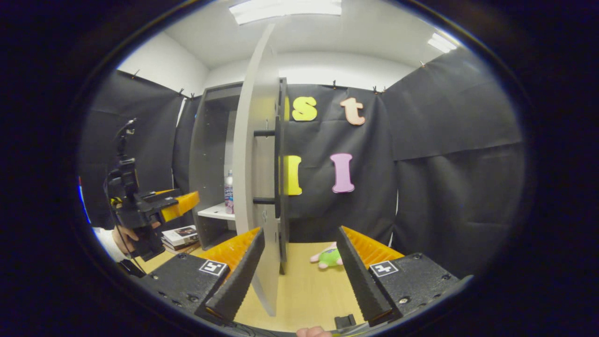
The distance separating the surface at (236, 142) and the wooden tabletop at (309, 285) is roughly 675 millimeters.
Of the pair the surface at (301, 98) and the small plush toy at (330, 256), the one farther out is the surface at (301, 98).
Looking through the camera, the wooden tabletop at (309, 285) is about 465 millimeters away.
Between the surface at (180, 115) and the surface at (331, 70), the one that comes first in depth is the surface at (180, 115).
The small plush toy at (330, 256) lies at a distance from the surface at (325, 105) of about 1102 millimeters.
